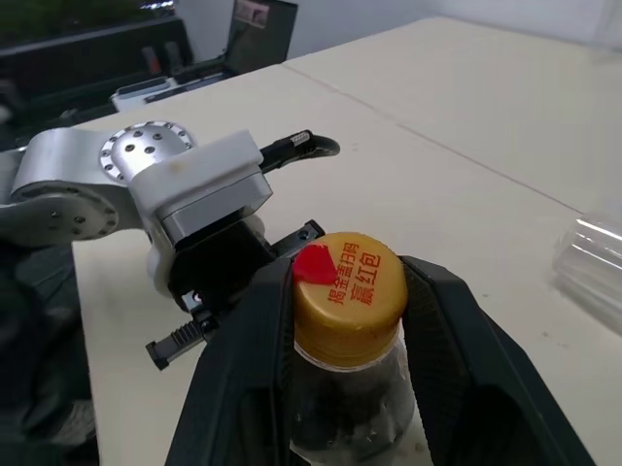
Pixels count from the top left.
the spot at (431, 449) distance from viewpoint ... 3.0 in.
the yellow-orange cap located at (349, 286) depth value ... 3.4 in.
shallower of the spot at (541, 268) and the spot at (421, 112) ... The spot at (541, 268).
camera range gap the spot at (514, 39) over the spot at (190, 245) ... 19.1 in.
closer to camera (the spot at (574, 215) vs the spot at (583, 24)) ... The spot at (574, 215).
